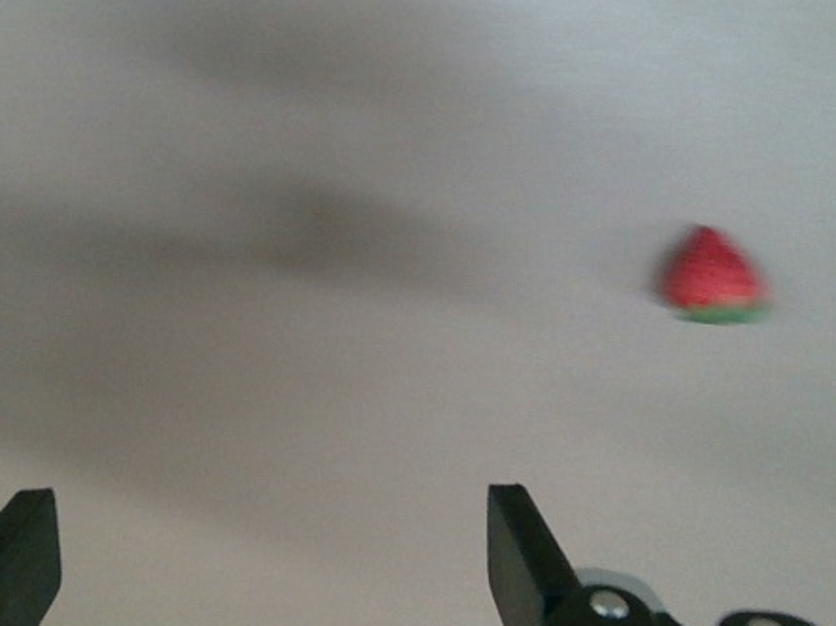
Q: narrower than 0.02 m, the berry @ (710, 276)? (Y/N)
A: N
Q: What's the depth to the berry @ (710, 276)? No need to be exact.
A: about 28 cm
